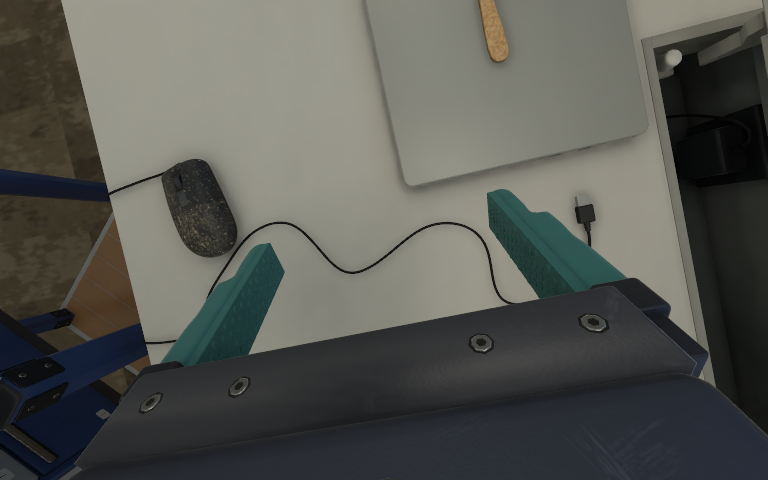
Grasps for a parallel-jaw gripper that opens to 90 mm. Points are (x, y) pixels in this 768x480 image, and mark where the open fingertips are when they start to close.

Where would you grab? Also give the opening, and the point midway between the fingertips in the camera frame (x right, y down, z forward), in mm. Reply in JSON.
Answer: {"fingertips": [[195, 257], [237, 195]], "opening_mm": 89, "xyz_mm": [-192, -15, 340]}

